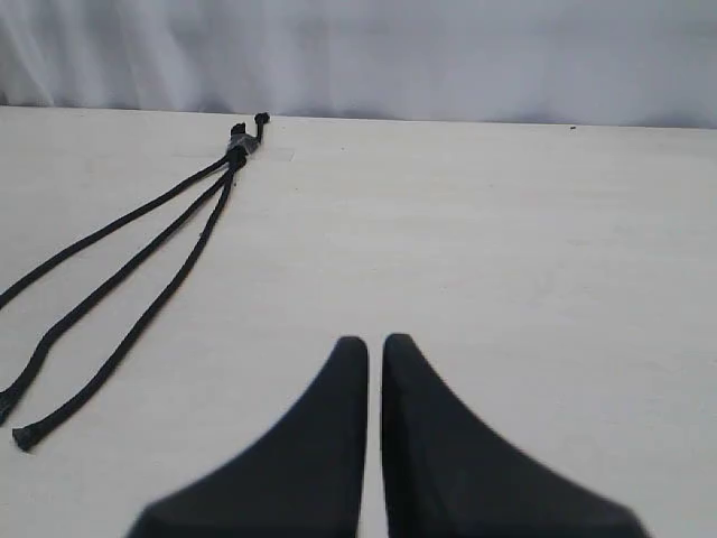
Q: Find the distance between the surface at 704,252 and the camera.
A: About 45.8 cm
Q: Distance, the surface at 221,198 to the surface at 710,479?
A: About 43.9 cm
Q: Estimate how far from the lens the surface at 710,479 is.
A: About 29.4 cm
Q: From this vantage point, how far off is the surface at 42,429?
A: About 32.9 cm
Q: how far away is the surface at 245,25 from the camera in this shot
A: About 66.7 cm
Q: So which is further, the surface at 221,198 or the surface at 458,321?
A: The surface at 221,198
